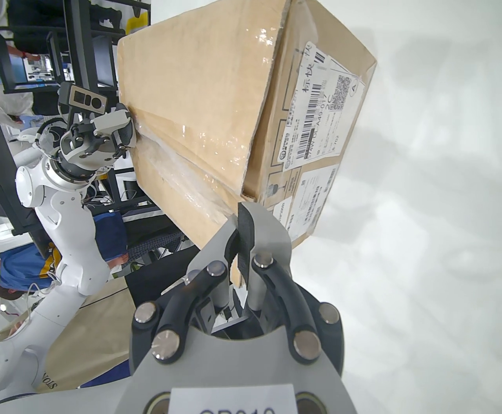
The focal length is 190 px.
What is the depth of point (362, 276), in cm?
26.2
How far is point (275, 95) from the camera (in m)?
0.111
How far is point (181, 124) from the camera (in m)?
0.177
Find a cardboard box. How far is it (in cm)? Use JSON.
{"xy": [253, 91], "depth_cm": 11.0}
